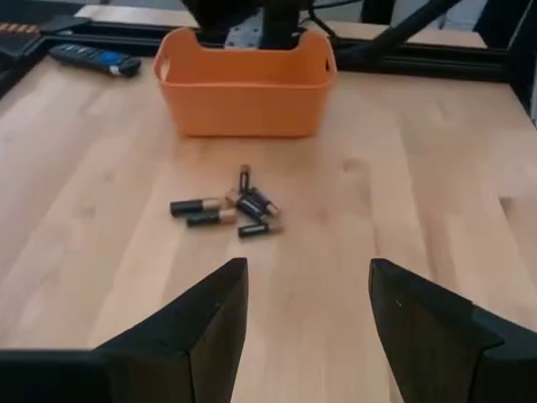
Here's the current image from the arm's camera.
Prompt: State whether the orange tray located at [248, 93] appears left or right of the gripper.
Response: left

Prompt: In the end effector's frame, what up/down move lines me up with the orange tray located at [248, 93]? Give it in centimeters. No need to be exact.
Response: up 4

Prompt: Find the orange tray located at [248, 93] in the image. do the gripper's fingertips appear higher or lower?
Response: lower

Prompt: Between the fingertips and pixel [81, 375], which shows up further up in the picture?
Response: the fingertips

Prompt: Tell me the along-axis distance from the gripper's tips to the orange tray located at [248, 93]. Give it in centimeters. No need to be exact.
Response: 33

